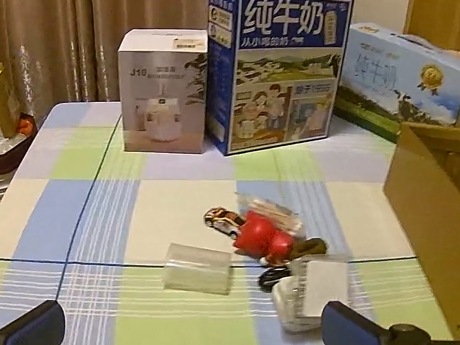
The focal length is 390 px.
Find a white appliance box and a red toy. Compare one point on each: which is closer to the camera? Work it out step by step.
White appliance box: pixel (164, 97), depth ≈ 59.2 cm
Red toy: pixel (264, 236), depth ≈ 46.4 cm
Compare the depths: 46.4 < 59.2
Closer: red toy
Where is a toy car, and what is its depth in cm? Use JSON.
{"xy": [224, 219], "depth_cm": 50.6}
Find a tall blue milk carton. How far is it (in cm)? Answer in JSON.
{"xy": [278, 65], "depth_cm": 58.1}
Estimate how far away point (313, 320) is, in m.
0.360
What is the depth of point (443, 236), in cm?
41.2
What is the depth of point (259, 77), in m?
0.582
